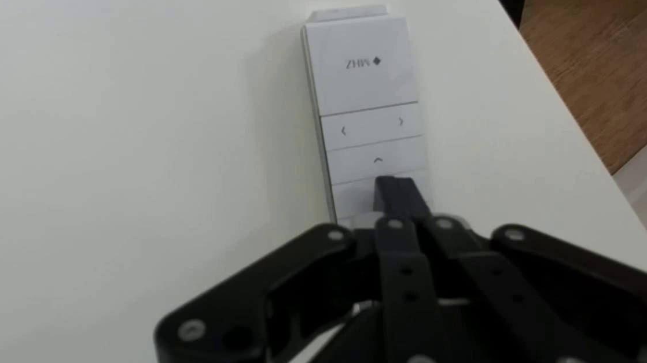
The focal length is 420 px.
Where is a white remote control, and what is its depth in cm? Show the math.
Position in the image: (356, 37)
Opposite edges: (317, 121), (418, 105)
Span in pixels = √((418 - 317)² + (121 - 105)²) = 102 px
Actual span ≈ 4.2 cm
Depth = focal length × actual span / span in pixels = 420 × 4.2 / 102 = 17.3 cm
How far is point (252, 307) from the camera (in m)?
0.09
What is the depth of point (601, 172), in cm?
20.8
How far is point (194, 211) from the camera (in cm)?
17.4
